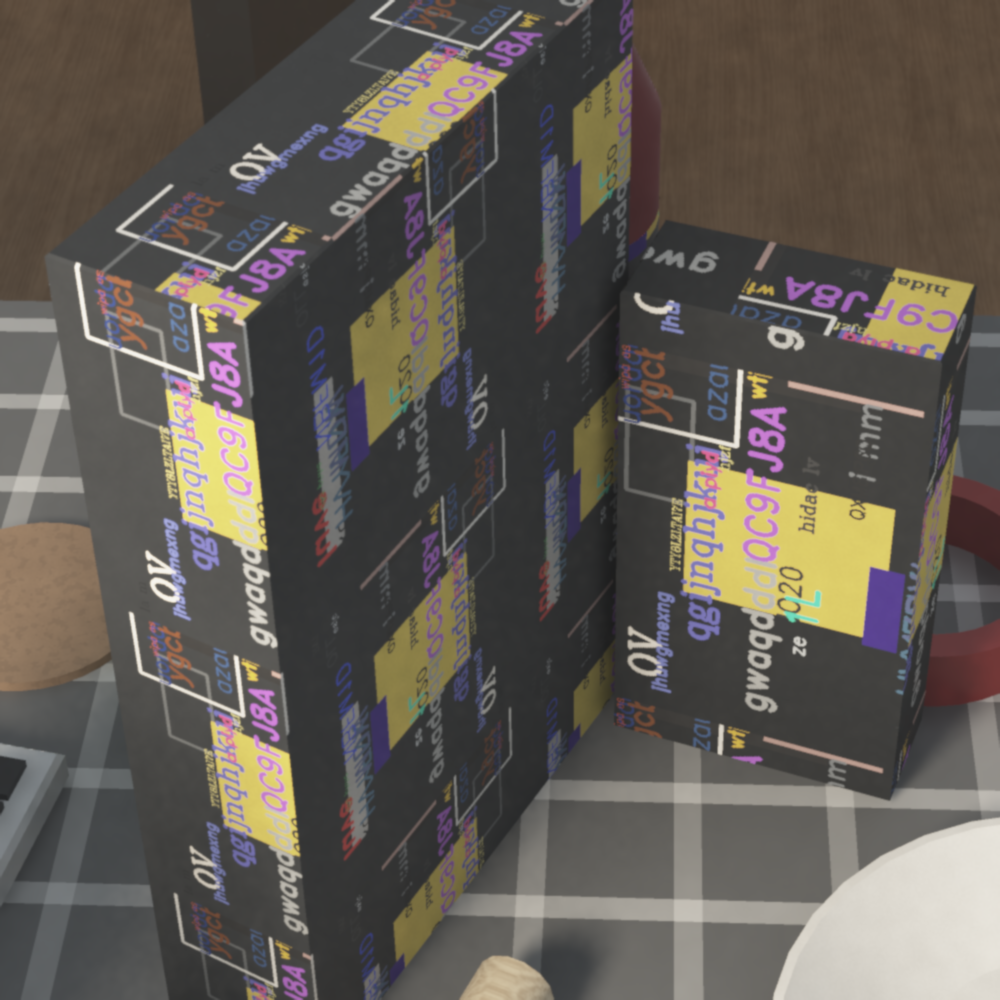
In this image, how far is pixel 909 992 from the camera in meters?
0.772

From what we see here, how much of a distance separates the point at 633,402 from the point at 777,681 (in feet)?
0.374

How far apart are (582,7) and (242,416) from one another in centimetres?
16.4

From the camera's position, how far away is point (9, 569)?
93.1 cm

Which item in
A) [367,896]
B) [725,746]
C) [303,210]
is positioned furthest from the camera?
[725,746]

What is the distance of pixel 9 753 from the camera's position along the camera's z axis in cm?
84.7

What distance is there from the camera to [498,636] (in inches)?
30.39

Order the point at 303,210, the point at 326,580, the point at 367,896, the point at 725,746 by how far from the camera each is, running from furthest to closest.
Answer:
the point at 725,746, the point at 367,896, the point at 326,580, the point at 303,210

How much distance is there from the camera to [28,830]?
0.826 meters

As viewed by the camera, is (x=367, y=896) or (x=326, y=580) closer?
(x=326, y=580)

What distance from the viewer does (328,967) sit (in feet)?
2.425

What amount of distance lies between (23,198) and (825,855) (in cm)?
182.8

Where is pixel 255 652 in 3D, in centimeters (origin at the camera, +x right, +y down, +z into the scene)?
(-6.3, 3.9, 65.1)

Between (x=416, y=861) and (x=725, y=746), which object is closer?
(x=416, y=861)

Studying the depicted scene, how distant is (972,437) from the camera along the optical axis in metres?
0.984

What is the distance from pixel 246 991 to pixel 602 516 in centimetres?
18.8

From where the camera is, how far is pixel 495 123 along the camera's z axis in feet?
2.158

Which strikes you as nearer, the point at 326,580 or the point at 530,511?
the point at 326,580

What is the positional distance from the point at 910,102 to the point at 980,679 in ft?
5.980

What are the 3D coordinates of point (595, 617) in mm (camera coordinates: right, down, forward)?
(32, 39, 840)

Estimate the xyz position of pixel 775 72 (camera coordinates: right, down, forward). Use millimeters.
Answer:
(289, -449, 2660)

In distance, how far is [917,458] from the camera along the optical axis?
29.36 inches

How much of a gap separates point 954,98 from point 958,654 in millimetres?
1843
